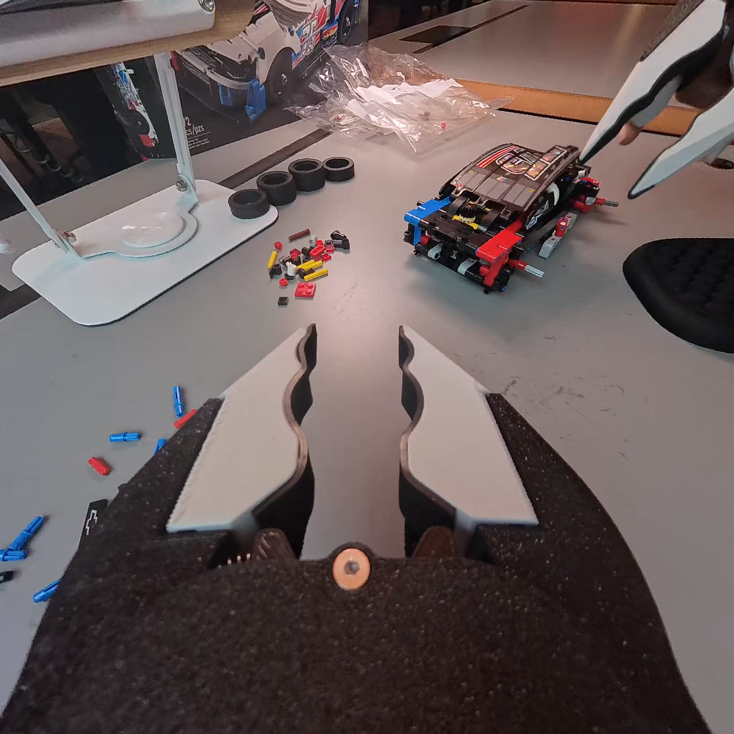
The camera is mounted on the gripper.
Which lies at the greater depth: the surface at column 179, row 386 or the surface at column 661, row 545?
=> The surface at column 179, row 386
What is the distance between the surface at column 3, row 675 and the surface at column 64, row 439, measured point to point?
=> About 11.4 cm
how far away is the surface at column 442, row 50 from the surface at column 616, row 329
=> About 82.7 cm
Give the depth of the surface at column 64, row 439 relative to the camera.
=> About 20.6 cm
